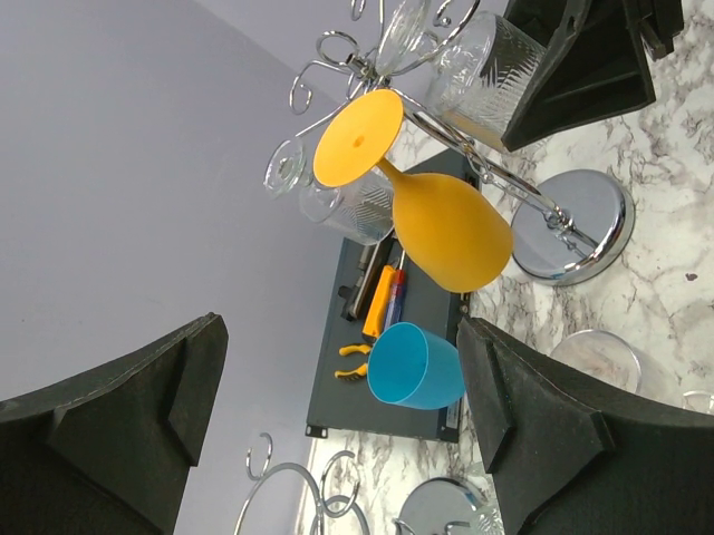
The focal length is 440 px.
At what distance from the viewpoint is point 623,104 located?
0.794 feet

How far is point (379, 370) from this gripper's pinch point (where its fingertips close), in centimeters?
33.4

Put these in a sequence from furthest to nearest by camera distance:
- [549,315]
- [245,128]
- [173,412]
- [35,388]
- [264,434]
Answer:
[245,128]
[264,434]
[35,388]
[549,315]
[173,412]

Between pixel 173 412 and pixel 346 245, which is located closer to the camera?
pixel 173 412

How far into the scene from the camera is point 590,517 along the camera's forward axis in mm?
70

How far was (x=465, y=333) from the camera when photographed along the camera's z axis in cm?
14.6

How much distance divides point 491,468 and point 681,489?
0.07m

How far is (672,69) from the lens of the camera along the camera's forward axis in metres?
0.50

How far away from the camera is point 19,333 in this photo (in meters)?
0.55

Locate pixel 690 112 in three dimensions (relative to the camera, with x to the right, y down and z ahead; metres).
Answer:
(0.357, -0.175, 0.469)

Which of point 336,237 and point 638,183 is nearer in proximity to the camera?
point 638,183

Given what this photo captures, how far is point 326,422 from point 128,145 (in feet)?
1.74

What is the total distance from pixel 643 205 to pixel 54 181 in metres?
0.75

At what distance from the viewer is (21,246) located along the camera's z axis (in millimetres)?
566

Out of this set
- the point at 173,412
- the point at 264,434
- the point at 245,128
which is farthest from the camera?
the point at 245,128

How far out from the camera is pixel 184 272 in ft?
2.27

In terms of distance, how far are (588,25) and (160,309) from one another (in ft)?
2.08

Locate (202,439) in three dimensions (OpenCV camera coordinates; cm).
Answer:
(-4.7, 5.0, 12.9)

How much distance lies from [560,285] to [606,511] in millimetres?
485

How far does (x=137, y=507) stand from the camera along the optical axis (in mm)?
92

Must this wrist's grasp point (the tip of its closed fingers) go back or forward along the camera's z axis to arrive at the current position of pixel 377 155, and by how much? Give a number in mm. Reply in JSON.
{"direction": "forward", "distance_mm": 119}

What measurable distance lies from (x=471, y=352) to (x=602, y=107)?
194 mm

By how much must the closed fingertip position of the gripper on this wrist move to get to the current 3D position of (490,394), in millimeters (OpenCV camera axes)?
(42, 14, -32)

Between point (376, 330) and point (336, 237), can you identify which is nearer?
point (376, 330)

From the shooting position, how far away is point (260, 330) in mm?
751

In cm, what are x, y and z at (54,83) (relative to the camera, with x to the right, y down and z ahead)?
(-44.1, -27.3, 62.1)

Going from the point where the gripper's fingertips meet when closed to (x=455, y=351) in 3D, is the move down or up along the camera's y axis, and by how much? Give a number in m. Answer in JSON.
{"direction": "down", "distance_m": 0.062}
